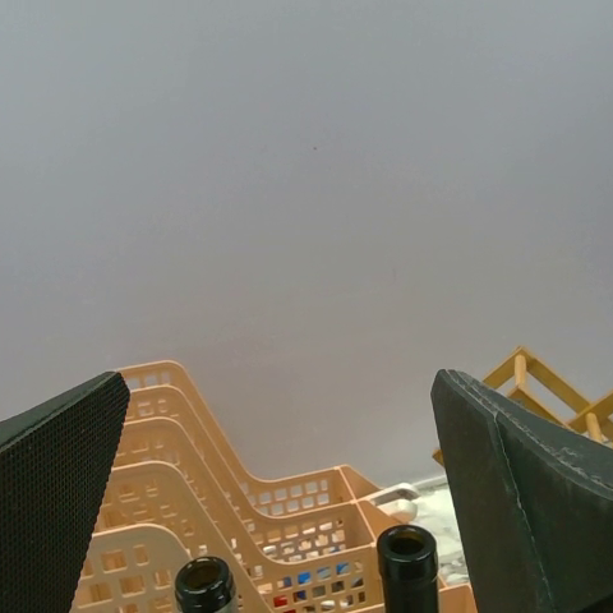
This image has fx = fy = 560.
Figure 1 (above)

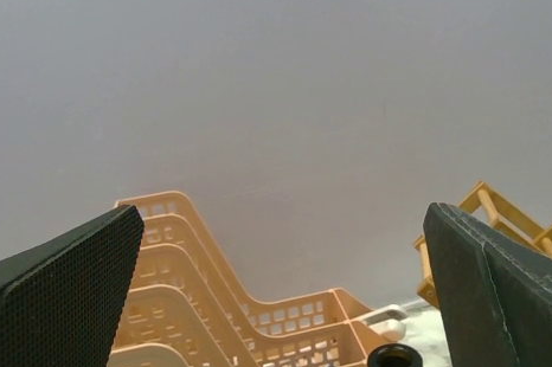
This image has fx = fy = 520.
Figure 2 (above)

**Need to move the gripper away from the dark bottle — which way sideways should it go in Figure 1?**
left

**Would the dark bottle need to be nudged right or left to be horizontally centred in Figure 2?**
left

